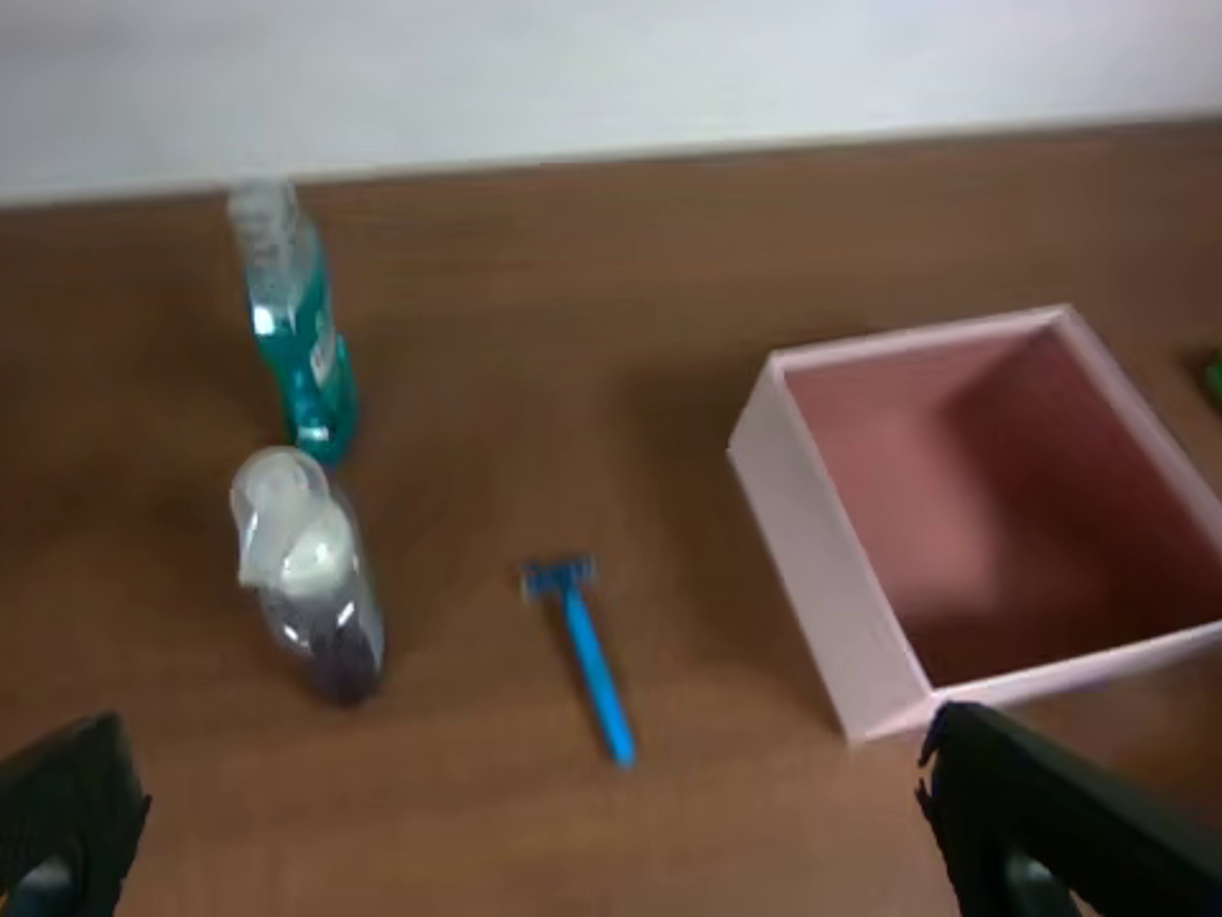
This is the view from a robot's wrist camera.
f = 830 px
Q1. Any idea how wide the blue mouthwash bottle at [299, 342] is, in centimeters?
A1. The blue mouthwash bottle at [299, 342]: about 3.9 centimeters.

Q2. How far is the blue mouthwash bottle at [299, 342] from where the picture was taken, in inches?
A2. Its depth is about 16.2 inches.

